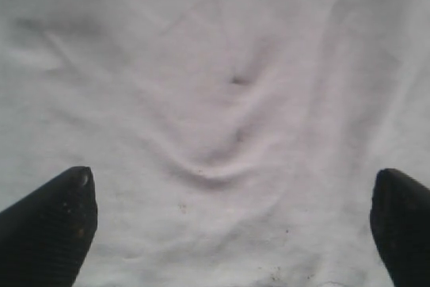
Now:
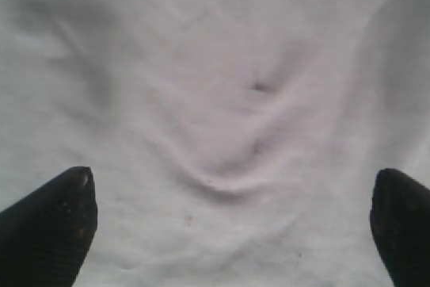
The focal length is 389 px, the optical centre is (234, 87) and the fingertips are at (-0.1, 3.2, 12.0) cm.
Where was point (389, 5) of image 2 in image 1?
out of view
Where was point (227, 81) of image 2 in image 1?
[207, 77]
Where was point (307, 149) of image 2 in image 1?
[285, 134]
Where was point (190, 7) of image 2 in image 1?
[168, 13]
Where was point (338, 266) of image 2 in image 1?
[323, 239]
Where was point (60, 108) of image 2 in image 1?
[56, 114]
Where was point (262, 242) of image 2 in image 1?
[251, 222]
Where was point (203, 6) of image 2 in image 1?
[180, 11]
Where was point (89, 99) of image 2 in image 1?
[82, 104]
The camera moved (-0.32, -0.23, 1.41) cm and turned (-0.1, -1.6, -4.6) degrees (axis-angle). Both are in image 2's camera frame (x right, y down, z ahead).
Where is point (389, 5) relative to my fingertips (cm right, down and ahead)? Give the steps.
Match in image 1: out of view, so can't triangulate
Estimated depth ≈ 12.6 cm
Right of the camera = (x - centre x) * depth / focal length = (389 - 234) * 12.6 / 389 = 5.0 cm
Down from the camera = (y - centre y) * depth / focal length = (5 - 87) * 12.6 / 389 = -2.7 cm
Offset = (right, down, depth) - fingertips = (5.0, -2.7, 12.6) - (-0.1, 3.2, 12.0) = (5.1, -5.9, 0.6) cm
Would the fingertips close on that exact spot? no
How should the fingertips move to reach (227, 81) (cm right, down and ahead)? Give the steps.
Match in image 1: (207, 77)
Lens distortion: small
With the camera's turn undone = (207, 77) rotated by (0.1, 1.6, 4.6) degrees = (219, 75)
Shift in x = 219 - 227 = -8 px, too small to triangulate
Estimated depth ≈ 13.2 cm
Right of the camera = (x - centre x) * depth / focal length = (227 - 234) * 13.2 / 389 = -0.2 cm
Down from the camera = (y - centre y) * depth / focal length = (81 - 87) * 13.2 / 389 = -0.2 cm
Offset = (right, down, depth) - fingertips = (-0.2, -0.2, 13.2) - (-0.1, 3.2, 12.0) = (-0.1, -3.4, 1.2) cm
Would the fingertips close on that exact spot? no
